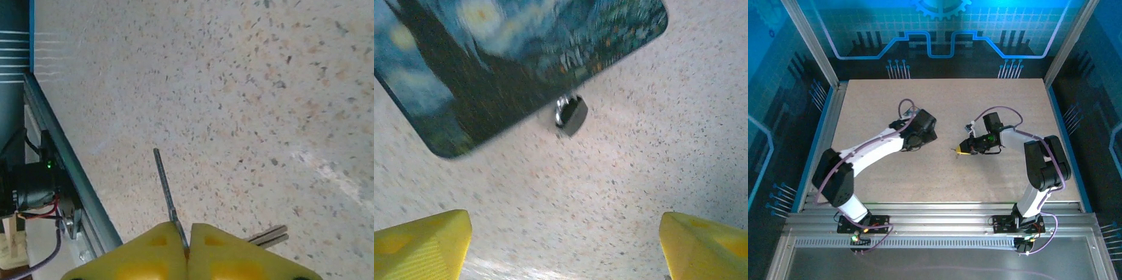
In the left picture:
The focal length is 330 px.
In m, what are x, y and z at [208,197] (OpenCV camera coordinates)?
(0.013, 0.035, 0.208)

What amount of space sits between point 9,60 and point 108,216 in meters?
0.489

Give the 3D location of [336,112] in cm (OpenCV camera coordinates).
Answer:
(5.8, -1.1, 13.0)

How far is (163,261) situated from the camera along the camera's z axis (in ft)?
0.237

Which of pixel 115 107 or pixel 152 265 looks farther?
pixel 115 107

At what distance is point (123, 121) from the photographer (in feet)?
0.987

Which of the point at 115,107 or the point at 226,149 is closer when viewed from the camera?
the point at 226,149

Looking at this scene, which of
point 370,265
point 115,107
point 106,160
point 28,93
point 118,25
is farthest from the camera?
point 28,93

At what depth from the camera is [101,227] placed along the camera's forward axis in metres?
0.389

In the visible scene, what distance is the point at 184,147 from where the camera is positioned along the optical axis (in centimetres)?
22.4

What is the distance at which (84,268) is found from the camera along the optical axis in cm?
6.9

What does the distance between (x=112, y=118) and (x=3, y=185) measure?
23.0 centimetres

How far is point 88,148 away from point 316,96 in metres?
0.309

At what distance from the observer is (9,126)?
0.770 metres

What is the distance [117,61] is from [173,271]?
0.257m

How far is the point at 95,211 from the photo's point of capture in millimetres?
402

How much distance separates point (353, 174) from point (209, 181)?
0.093m

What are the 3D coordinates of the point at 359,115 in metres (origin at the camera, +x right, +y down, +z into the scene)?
(0.064, -0.009, 0.123)

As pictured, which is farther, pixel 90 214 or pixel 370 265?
pixel 90 214

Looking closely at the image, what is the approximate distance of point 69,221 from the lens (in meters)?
0.458

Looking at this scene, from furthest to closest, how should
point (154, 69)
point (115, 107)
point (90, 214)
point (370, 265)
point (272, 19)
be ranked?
point (90, 214) > point (115, 107) > point (154, 69) > point (272, 19) > point (370, 265)

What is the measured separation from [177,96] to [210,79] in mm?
37

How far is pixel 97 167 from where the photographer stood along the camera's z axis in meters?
0.378
